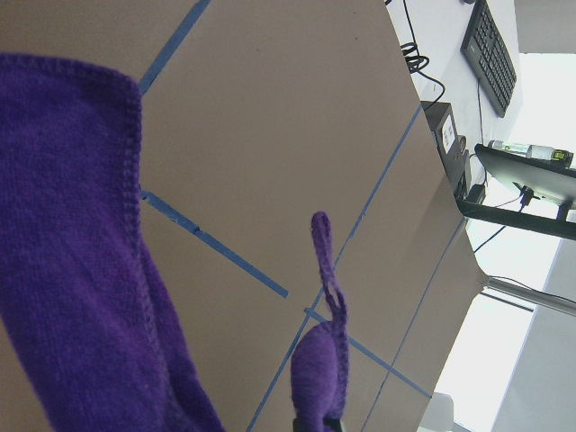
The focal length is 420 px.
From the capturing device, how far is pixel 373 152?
0.645m

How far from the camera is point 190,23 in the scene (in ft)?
1.196

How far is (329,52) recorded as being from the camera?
512 millimetres

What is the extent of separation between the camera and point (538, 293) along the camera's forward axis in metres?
1.251

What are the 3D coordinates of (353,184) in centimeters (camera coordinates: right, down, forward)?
(9.7, -5.0, 62.4)

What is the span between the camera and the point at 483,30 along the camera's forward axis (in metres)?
1.062

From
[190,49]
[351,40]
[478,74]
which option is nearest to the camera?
[190,49]

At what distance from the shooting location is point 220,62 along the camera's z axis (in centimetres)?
39.7

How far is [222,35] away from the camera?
1.286ft

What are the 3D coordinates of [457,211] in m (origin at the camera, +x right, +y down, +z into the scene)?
(0.399, -0.015, 0.988)

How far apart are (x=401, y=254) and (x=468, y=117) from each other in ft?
1.844

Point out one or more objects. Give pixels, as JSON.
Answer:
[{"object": "towel", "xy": [73, 271]}]

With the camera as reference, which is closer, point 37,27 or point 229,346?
point 37,27

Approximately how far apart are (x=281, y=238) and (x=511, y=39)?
1181 mm

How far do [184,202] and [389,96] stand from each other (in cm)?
38.4

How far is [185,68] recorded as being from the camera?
37.2cm

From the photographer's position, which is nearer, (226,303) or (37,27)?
(37,27)

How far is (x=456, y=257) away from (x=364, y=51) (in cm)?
68.5
